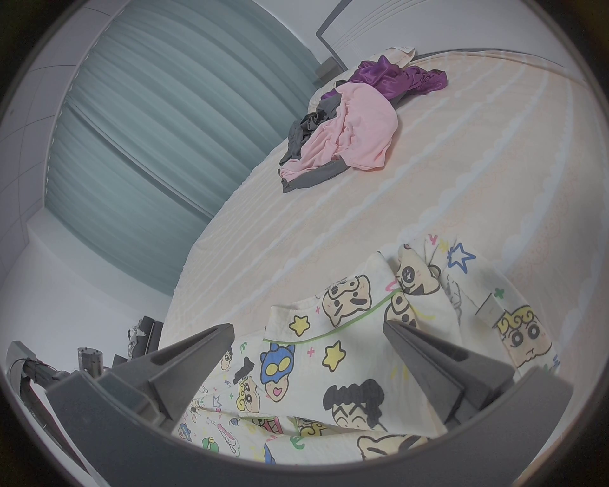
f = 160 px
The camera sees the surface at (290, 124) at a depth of 1220 mm.
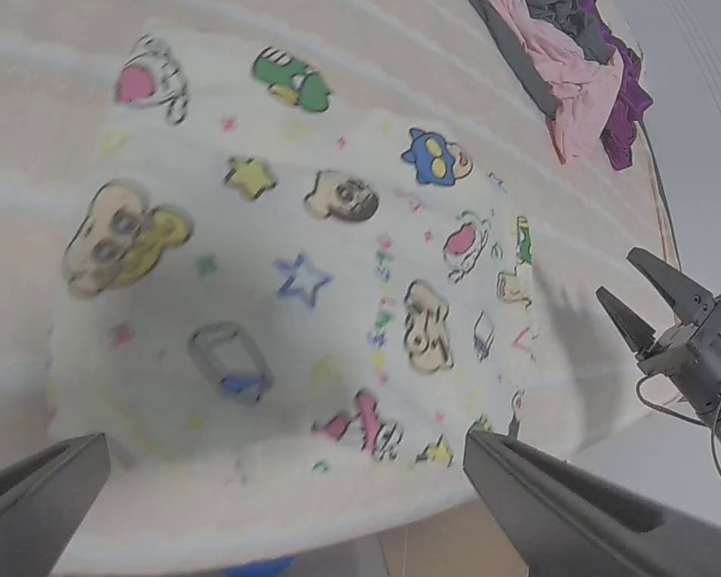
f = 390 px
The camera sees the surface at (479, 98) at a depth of 378 mm.
